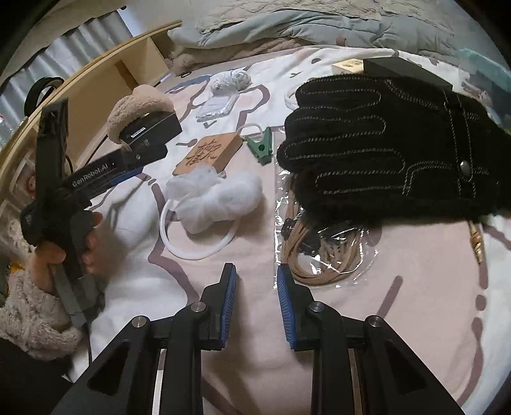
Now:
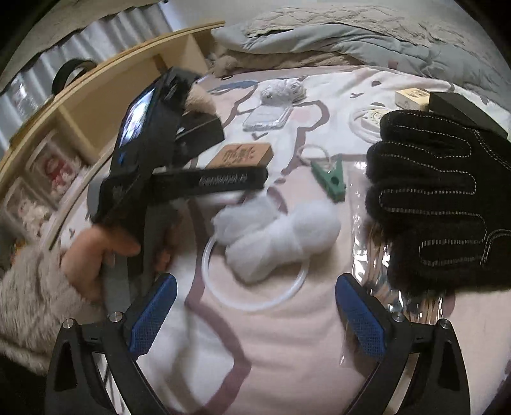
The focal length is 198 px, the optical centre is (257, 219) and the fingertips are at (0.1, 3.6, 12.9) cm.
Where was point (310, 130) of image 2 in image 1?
[251, 111]
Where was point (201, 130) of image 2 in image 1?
[159, 127]
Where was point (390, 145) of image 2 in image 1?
[303, 110]
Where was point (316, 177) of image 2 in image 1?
[250, 148]
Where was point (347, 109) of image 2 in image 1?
[285, 87]
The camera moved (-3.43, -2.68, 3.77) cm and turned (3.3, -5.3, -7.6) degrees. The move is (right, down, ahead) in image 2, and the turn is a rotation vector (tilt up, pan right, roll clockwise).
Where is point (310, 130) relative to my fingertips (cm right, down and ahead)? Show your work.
Match in image 1: (251, 111)
Lens distortion: too large to triangulate
Depth by eye ≈ 23.4 cm
Right of the camera ≈ 7.0 cm
Down from the camera ≈ -11.8 cm
From the fingertips = (right, down, depth) − fingertips = (7.0, -11.8, 23.4) − (0.1, 3.6, 12.9) = (6.9, -15.4, 10.5) cm
Between the fingers? no
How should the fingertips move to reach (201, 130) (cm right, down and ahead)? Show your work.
Match in image 1: (159, 127)
Lens distortion: too large to triangulate
Depth by eye ≈ 26.8 cm
Right of the camera ≈ -8.5 cm
Down from the camera ≈ -13.5 cm
From the fingertips = (right, down, depth) − fingertips = (-8.5, -13.5, 26.8) − (0.1, 3.6, 12.9) = (-8.6, -17.1, 13.9) cm
Between the fingers? no
